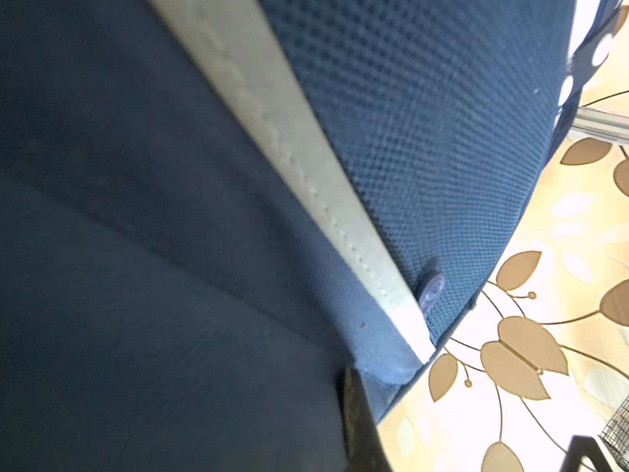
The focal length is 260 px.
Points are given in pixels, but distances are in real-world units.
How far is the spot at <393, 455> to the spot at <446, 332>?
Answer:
27.4 in.
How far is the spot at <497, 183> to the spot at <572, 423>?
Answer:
25.7 in.
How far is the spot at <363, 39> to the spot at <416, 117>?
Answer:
0.7 in.
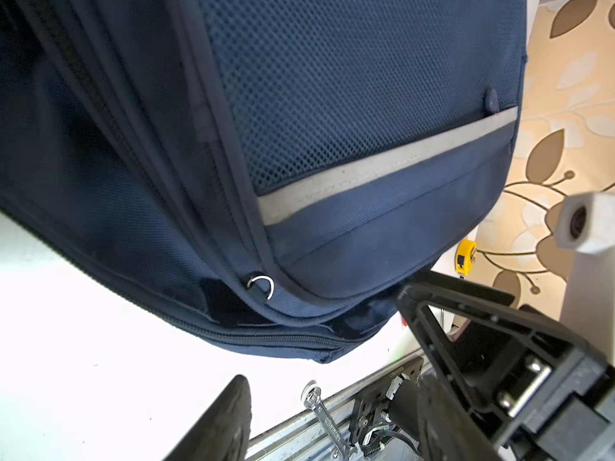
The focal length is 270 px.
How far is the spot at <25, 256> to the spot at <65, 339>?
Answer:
1.7 in.
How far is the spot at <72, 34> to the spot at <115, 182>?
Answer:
2.0 in.
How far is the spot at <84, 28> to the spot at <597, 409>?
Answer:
9.3 in.
